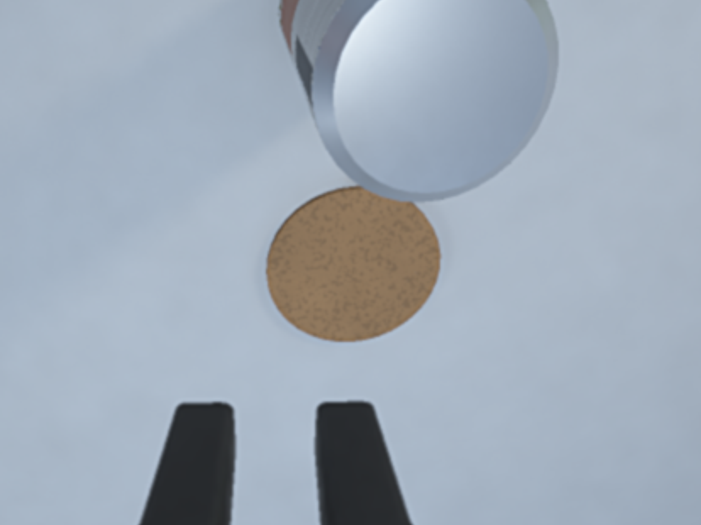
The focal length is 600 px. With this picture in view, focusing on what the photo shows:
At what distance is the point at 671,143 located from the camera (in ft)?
0.984

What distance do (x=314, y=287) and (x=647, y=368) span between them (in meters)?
0.207

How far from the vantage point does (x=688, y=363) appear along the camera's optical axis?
0.372 meters

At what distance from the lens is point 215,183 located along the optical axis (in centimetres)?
27.2

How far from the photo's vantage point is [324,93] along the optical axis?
12.9 centimetres

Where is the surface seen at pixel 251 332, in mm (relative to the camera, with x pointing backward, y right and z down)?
(-314, -53, 37)

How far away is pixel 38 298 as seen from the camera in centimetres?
28.4

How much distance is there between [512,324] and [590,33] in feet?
0.480

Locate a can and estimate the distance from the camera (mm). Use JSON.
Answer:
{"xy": [419, 60], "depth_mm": 127}

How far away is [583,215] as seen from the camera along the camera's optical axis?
1.022ft

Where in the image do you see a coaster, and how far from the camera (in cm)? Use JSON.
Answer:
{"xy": [353, 265], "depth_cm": 29.9}

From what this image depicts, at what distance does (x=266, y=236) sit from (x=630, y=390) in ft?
0.791

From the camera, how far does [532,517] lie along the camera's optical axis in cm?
42.5

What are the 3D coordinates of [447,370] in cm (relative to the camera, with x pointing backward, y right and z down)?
(-34.7, 5.4, 6.1)

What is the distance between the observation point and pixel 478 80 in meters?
0.132
